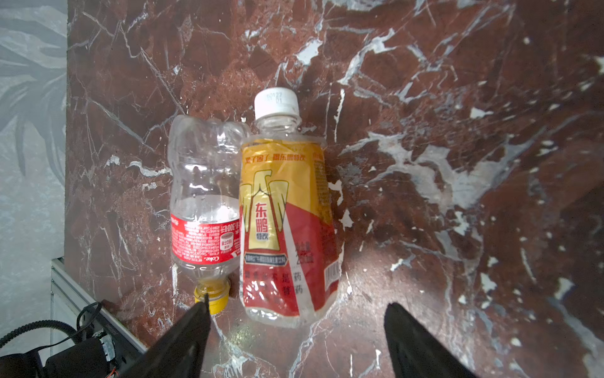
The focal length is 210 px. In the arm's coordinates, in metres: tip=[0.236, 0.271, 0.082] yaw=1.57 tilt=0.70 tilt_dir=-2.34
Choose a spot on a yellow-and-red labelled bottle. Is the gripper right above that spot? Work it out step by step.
Yellow-and-red labelled bottle: pixel (284, 222)
Spot straight below the gripper: (314, 291)
Gap right in the picture ~ -0.014 m
Gap up in the picture ~ 0.034 m
Picture right, in the arm's axes = (cos(yaw), sin(yaw)) = (cos(1.57), sin(1.57)) = (0.001, 1.000)
Picture up, in the arm's axes = (-sin(yaw), cos(yaw)) = (-1.000, 0.001)
Move = gap right * picture right + gap up * picture up = -0.014 * (0.001, 1.000) + 0.034 * (-1.000, 0.001) = (-0.034, -0.014) m
New position = tip + move = (0.236, 0.271) + (-0.034, -0.014) = (0.202, 0.257) m
Distance to move = sqrt((-0.034)**2 + (-0.014)**2) = 0.037 m
Lined up (within 0.02 m)? 0.037 >= 0.02, so no
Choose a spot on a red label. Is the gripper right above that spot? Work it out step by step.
Red label: pixel (203, 241)
Spot straight below the gripper: (314, 291)
Gap right in the picture ~ -0.085 m
Gap up in the picture ~ 0.017 m
Picture right, in the arm's axes = (cos(yaw), sin(yaw)) = (cos(1.57), sin(1.57)) = (0.001, 1.000)
Picture up, in the arm's axes = (-sin(yaw), cos(yaw)) = (-1.000, 0.001)
Move = gap right * picture right + gap up * picture up = -0.085 * (0.001, 1.000) + 0.017 * (-1.000, 0.001) = (-0.017, -0.085) m
New position = tip + move = (0.236, 0.271) + (-0.017, -0.085) = (0.219, 0.186) m
Distance to move = sqrt((-0.017)**2 + (-0.085)**2) = 0.087 m
Lined up (within 0.02 m)? 0.087 >= 0.02, so no
